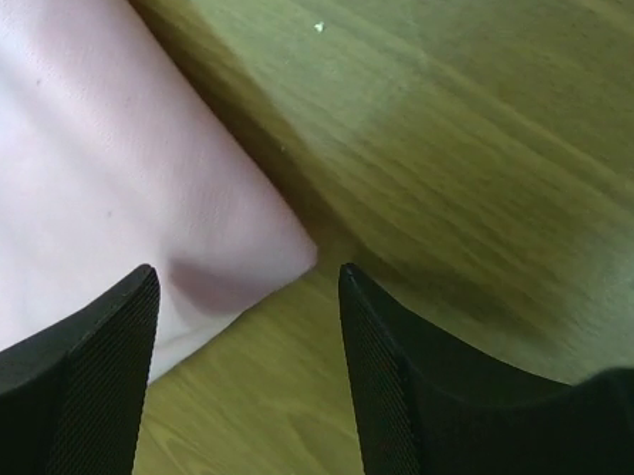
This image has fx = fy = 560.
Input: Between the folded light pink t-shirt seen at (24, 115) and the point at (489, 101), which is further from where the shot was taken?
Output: the folded light pink t-shirt seen at (24, 115)
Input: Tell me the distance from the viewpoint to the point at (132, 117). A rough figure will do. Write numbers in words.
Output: fourteen centimetres
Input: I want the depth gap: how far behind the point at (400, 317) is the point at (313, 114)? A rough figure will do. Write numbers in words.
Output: four centimetres
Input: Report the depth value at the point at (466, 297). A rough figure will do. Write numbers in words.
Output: fifteen centimetres
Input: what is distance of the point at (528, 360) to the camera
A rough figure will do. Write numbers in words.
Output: fifteen centimetres
